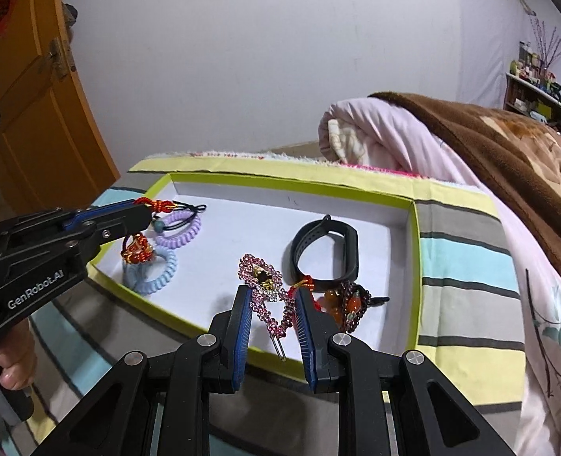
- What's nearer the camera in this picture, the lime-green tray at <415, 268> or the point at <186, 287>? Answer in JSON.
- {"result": "lime-green tray at <415, 268>"}
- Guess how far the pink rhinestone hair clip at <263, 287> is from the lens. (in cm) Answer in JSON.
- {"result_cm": 13}
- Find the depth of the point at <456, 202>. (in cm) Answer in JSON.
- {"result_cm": 23}
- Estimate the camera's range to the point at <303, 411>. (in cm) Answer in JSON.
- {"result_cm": 12}
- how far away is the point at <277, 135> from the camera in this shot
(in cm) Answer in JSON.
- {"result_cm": 123}
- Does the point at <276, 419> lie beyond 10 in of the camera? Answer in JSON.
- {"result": false}
